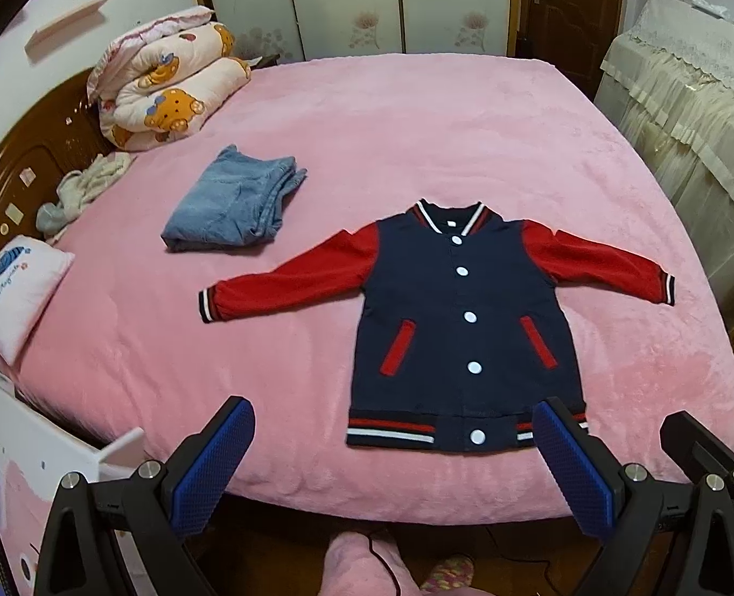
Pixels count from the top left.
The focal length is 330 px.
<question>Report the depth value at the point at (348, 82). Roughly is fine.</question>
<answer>1099 mm</answer>
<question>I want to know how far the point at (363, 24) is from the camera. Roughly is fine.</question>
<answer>1645 mm</answer>
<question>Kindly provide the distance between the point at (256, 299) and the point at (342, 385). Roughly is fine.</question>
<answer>203 mm</answer>
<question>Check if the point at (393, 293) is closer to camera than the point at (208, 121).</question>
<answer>yes</answer>
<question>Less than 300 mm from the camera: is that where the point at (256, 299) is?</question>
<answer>no</answer>
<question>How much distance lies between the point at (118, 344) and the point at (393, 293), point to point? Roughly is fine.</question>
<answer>540 mm</answer>
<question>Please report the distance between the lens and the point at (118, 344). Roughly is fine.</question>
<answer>516 mm</answer>
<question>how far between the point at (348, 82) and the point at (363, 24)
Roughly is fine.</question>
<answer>1108 mm</answer>
